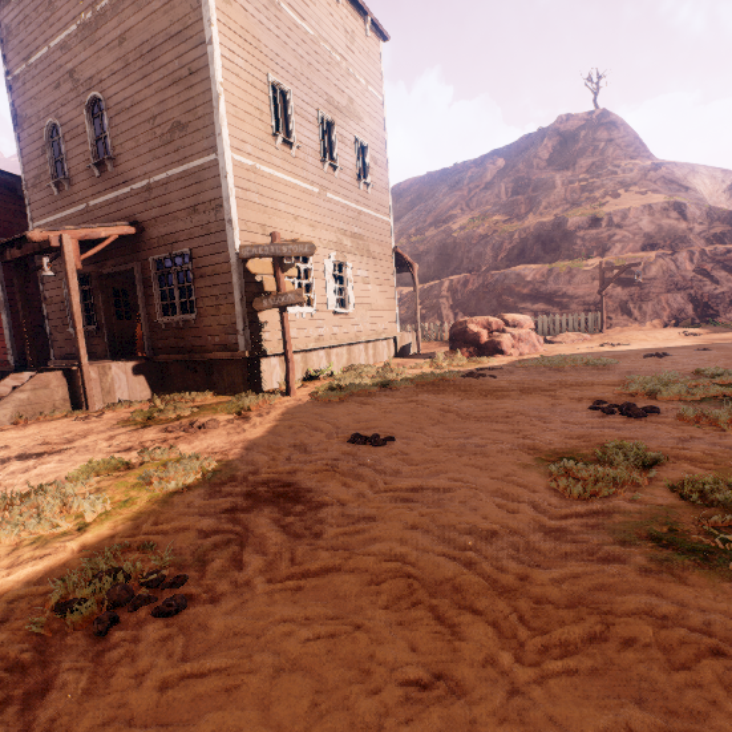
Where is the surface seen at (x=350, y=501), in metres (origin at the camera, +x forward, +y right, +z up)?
(3.56, -0.14, -1.16)

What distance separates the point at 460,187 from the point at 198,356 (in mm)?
44707

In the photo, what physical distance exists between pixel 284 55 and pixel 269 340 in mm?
6887

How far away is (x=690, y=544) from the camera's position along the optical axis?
2.60m

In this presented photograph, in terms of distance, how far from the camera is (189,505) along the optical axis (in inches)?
145

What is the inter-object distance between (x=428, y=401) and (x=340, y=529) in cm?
436

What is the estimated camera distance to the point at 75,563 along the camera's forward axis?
2762 mm

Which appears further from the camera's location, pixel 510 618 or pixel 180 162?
pixel 180 162

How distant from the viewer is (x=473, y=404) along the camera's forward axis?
6.94 m

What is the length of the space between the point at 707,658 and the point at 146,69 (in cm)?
1241

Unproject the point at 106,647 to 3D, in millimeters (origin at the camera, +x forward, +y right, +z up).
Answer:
(1997, -1281, -1394)

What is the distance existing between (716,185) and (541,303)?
90.4 ft

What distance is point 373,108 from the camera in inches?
571

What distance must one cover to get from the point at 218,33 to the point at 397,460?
30.1 ft

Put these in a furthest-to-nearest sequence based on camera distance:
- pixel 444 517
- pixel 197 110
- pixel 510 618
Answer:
1. pixel 197 110
2. pixel 444 517
3. pixel 510 618

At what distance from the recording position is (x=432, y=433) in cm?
557

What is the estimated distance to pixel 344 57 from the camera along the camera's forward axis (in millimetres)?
12863

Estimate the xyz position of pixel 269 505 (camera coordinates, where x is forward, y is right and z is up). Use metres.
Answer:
(3.58, -0.84, -1.20)

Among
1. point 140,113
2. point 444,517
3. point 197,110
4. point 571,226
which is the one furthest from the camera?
point 571,226

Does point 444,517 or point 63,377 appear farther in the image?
point 63,377

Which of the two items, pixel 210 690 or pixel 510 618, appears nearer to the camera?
pixel 210 690

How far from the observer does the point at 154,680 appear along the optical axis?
5.76 feet

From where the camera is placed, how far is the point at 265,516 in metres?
3.39
